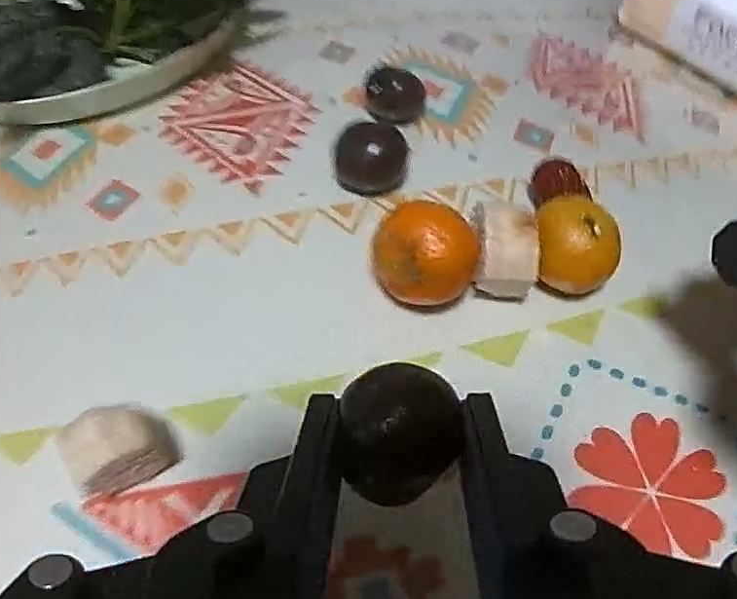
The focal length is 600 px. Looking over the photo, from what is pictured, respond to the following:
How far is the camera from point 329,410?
0.119 metres

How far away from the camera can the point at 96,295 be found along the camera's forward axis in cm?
19.4

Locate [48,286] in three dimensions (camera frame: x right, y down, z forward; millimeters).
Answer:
(-116, -3, 195)

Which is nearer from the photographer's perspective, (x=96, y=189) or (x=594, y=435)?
(x=594, y=435)

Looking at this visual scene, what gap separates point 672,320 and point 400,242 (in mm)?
106

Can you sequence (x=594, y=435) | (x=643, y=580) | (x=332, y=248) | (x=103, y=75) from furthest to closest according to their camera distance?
(x=103, y=75)
(x=332, y=248)
(x=594, y=435)
(x=643, y=580)

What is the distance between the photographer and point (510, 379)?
0.598 feet

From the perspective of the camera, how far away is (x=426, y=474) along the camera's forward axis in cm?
11.7

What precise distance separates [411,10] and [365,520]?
0.300 m

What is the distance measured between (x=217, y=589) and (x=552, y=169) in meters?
0.194

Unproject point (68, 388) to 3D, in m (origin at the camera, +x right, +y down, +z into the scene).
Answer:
(-0.095, 0.029, 0.172)

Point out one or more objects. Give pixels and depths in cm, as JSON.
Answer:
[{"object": "pale slice", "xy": [120, 449], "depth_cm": 13.5}, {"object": "dark round fruit", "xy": [402, 431], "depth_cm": 11.3}]

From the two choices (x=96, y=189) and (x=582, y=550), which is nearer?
(x=582, y=550)

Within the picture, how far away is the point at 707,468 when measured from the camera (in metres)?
0.162

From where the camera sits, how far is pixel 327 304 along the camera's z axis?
0.646 ft

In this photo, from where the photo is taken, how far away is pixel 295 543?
84 millimetres

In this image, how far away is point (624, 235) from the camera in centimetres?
22.4

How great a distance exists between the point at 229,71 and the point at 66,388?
0.182 metres
